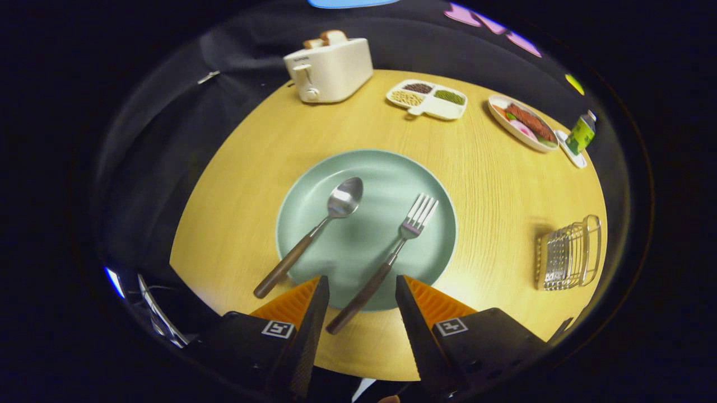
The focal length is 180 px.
The range from the camera to the spot at pixel [364, 341] is 158 millimetres.
The spot at pixel [264, 107] lies at a distance from the spot at pixel [364, 341] of about 662 millimetres.
The camera depth at the spot at pixel [312, 168] is 232 millimetres.
The depth of the spot at pixel [269, 319] is 74 millimetres.
Straight-line distance, the spot at pixel [269, 319] to the spot at pixel [508, 252]: 258 millimetres.
Of the spot at pixel [363, 103] and the spot at pixel [508, 252], the one farther from the camera is the spot at pixel [363, 103].
In camera coordinates, the spot at pixel [433, 313] has a depth of 83 millimetres.
Looking through the camera, the spot at pixel [264, 107] is about 416 millimetres away.
